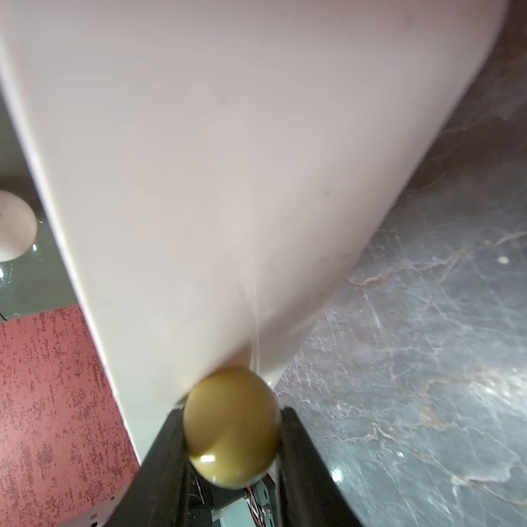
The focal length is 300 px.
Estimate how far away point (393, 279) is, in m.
0.159
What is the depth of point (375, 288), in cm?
17.1
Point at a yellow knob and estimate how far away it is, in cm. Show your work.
Pixel: (231, 412)
Edge pixels: (184, 428), (279, 428)
Span in the image = 279 - 184 = 95 px
Actual span ~ 2.6 cm
Depth = focal length * actual span / span in the image = 300 * 2.6 / 95 = 8.2 cm
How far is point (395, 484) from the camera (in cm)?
18.5
